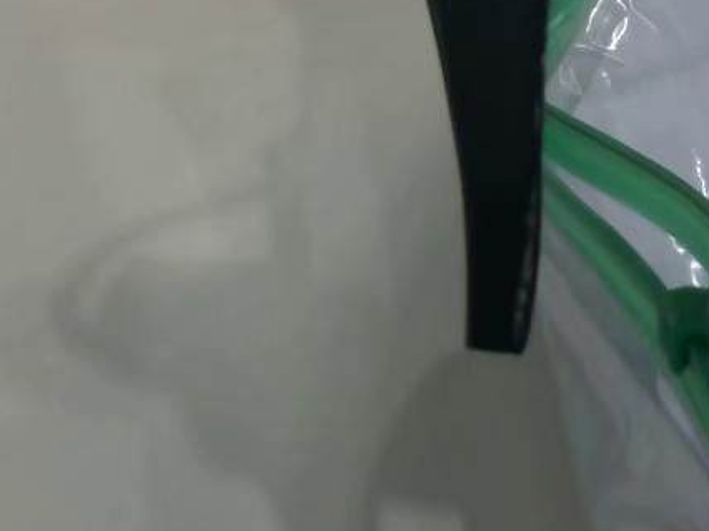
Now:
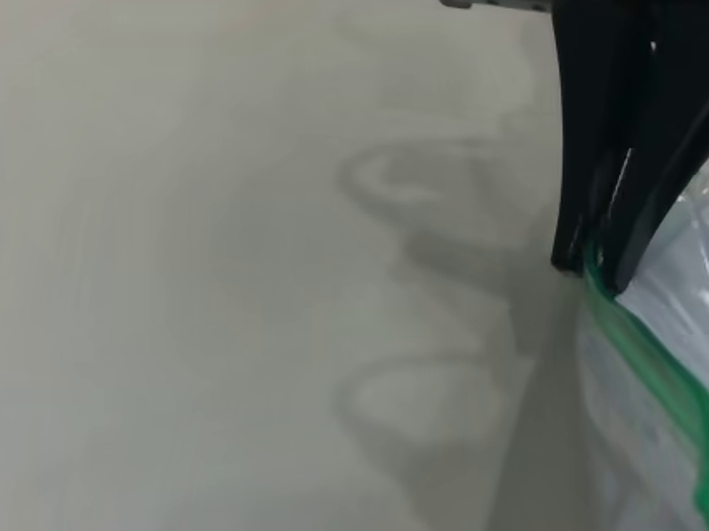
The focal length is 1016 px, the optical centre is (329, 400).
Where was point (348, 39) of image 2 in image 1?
out of view
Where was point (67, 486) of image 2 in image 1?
out of view
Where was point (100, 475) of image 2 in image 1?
out of view
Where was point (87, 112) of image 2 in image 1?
out of view
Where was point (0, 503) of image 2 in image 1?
out of view
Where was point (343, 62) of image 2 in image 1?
out of view
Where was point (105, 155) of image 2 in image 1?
out of view
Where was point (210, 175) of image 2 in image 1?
out of view
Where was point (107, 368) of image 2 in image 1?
out of view
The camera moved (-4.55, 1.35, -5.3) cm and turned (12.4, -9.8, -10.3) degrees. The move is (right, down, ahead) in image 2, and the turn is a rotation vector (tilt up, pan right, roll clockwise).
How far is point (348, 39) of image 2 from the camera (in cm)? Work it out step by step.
Match in image 1: out of view, so can't triangulate
Depth ≈ 46.5 cm
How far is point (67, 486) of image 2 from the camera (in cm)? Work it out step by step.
Match in image 1: out of view, so can't triangulate
Depth ≈ 29.7 cm
